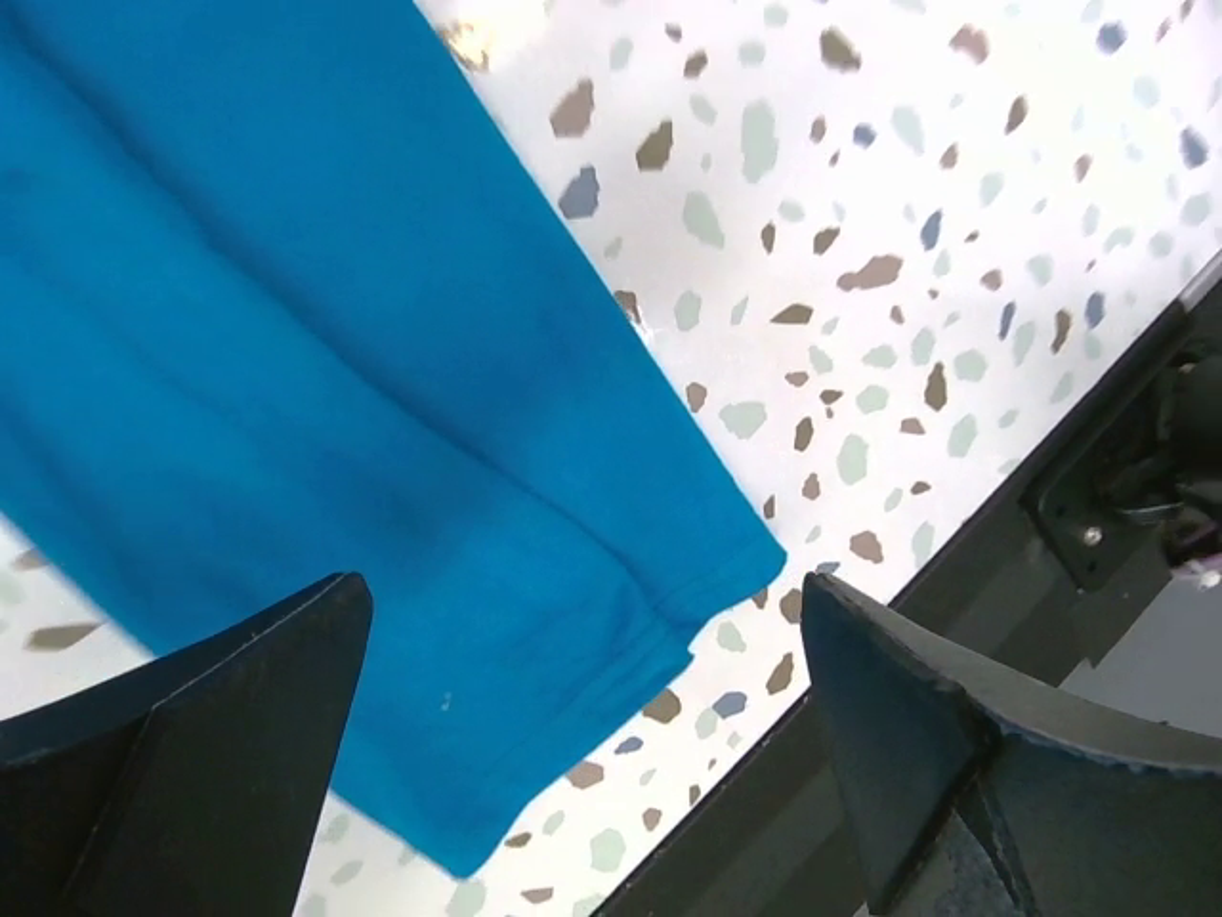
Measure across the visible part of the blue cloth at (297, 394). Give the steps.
Physical size ≈ 18.2 cm
Edges: (53, 559), (557, 220)
Size in pixels = √((557 − 53)² + (559 − 220)²) = 607 px
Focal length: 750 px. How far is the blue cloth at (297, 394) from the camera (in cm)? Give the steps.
Depth = focal length × physical size ÷ size in pixels = 750 × 18.2 ÷ 607 = 22.5 cm
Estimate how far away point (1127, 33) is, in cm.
31.8
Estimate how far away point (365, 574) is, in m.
0.25
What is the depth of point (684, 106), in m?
0.26
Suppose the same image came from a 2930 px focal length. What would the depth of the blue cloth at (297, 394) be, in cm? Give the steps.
Depth = focal length × physical size ÷ size in pixels = 2930 × 18.2 ÷ 607 = 87.9 cm
